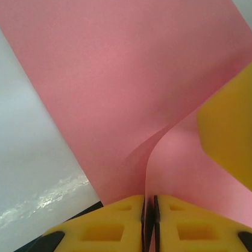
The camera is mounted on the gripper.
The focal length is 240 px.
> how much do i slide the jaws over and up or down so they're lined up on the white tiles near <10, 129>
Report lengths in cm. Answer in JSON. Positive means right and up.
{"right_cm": -5.6, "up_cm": 2.7}
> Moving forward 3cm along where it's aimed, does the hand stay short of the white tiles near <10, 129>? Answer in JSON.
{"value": false}
